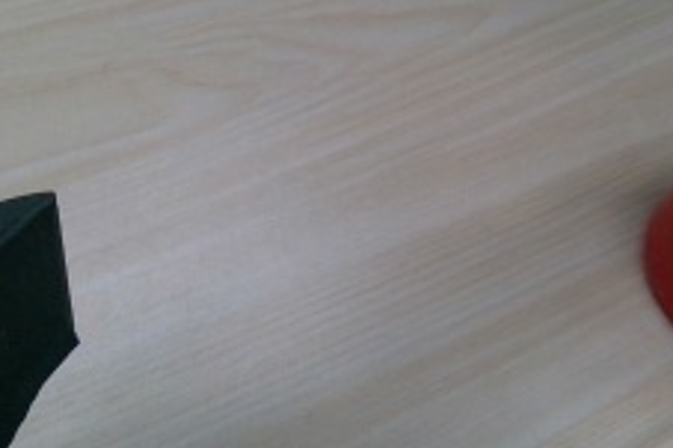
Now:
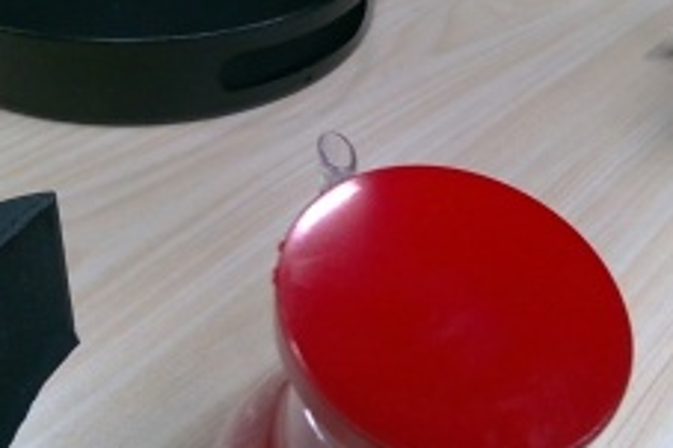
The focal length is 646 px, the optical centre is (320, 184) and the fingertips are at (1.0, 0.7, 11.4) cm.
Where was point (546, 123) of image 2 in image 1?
out of view
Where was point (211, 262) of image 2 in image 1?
[608, 41]
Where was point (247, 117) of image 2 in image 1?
out of view
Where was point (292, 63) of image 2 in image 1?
out of view
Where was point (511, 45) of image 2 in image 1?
out of view
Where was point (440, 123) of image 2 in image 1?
out of view
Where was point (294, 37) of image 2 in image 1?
out of view
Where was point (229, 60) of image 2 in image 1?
out of view
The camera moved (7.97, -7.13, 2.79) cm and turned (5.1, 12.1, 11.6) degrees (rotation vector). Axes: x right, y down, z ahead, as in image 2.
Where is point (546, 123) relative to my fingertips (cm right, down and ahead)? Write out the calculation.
In image 1: out of view, so can't triangulate
Depth ≈ 29.7 cm
Right of the camera = (x − centre x) × depth / focal length = (546 − 320) × 29.7 / 646 = 10.4 cm
Down from the camera = (y − centre y) × depth / focal length = (123 − 184) × 29.7 / 646 = -2.8 cm
Offset = (right, down, depth) − fingertips = (10.4, -2.8, 29.7) − (1.0, 0.7, 11.4) = (9.4, -3.5, 18.3) cm
Would closing now pinch that exact spot? no
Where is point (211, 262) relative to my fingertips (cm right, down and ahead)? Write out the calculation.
In image 1: (608, 41)
Lens distortion: small
Corrected for the turn = (608, 41) rotated by (-5.1, -12.1, -11.6) degrees = (428, 70)
Parallax in x = 428 − 211 = 217 px
Pixels from centre = 428 − 320 = 108 px
Depth = (focal length × move right − pixels from centre × move ahead) / parallax = (646 × 7.97 − 108 × 2.79) / 217 = (5148.62 − 301.32) / 217 = 4847.3 / 217 = 22.3 cm
Right of the camera = (x − centre x) × depth / focal length = (211 − 320) × 22.3 / 646 = -3.8 cm
Down from the camera = (y − centre y) × depth / focal length = (262 − 184) × 22.3 / 646 = 2.7 cm
Offset = (right, down, depth) − fingertips = (-3.8, 2.7, 22.3) − (1.0, 0.7, 11.4) = (-4.8, 2.0, 10.9) cm
Would closing now pinch that exact spot? no
